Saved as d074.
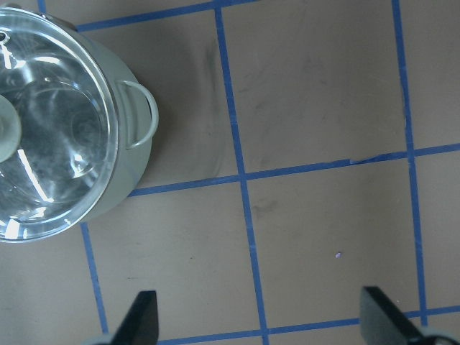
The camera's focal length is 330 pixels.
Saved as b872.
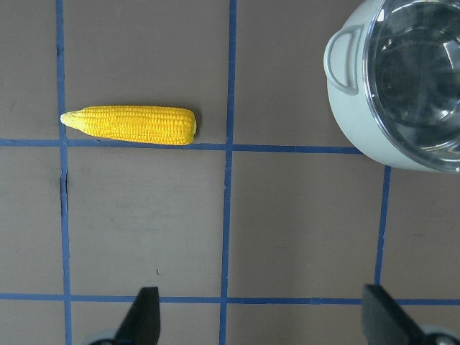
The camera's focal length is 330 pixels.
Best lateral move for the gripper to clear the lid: left.
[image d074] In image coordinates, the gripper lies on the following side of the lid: right.
